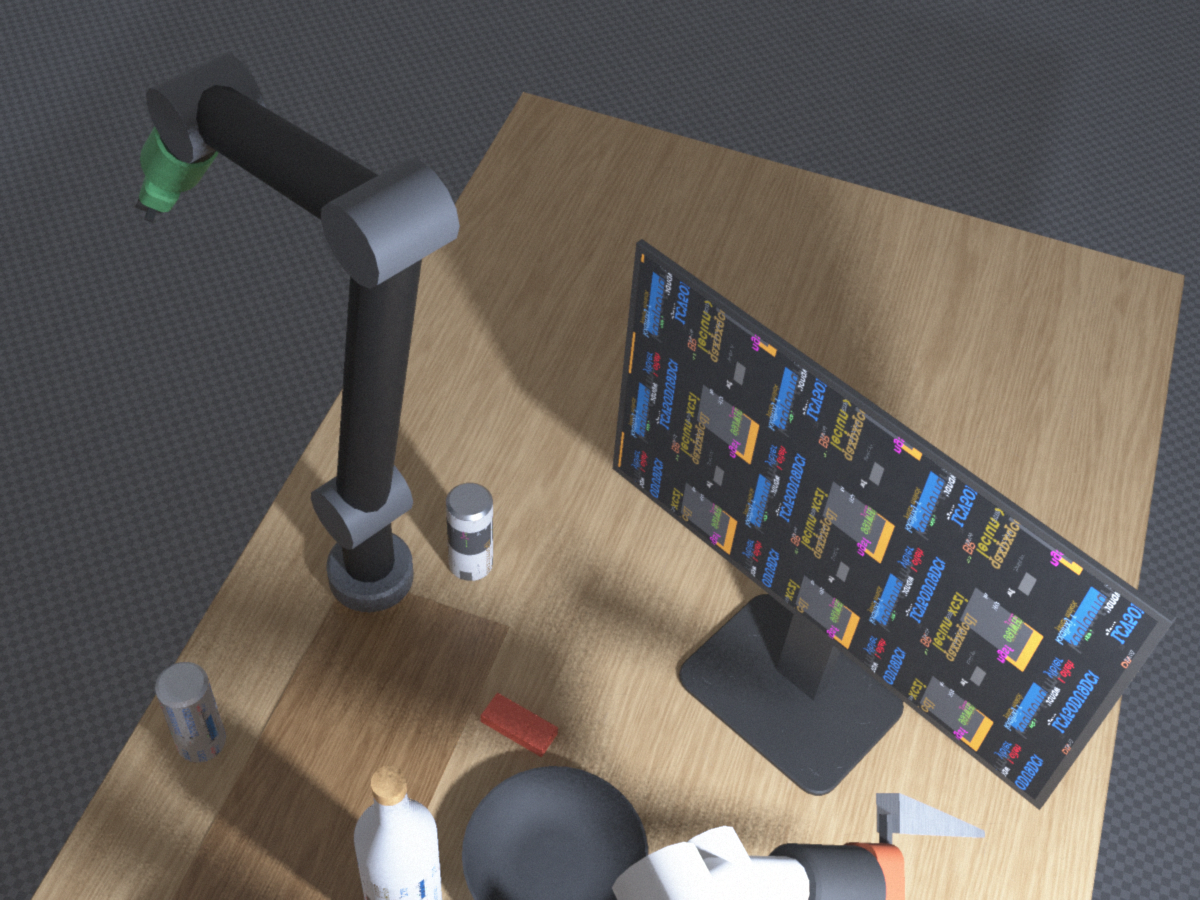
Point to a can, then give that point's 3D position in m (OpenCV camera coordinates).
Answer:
(191, 711), at (-0.417, 0.267, 1.509)

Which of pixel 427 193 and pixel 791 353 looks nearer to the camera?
pixel 427 193

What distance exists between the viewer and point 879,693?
66.51 inches

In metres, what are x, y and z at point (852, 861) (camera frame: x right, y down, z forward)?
(0.193, 0.314, 1.129)

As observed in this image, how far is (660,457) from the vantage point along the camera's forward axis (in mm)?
1594

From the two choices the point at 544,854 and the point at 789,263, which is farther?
the point at 789,263

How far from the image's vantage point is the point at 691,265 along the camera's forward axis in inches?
82.72

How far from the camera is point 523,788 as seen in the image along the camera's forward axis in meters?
1.575

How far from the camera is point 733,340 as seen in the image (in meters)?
1.379

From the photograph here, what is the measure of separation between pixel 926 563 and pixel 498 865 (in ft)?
1.814

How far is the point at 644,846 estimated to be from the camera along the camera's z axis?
5.018 ft

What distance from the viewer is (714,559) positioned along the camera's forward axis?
5.905ft

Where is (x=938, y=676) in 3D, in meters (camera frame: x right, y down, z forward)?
(0.332, 0.222, 1.453)

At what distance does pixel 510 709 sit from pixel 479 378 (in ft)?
1.627

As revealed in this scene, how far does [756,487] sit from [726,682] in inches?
11.77

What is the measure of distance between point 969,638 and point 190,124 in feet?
2.832

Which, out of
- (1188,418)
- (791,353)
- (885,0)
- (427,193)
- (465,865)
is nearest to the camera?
(427,193)

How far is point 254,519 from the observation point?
291.6 cm
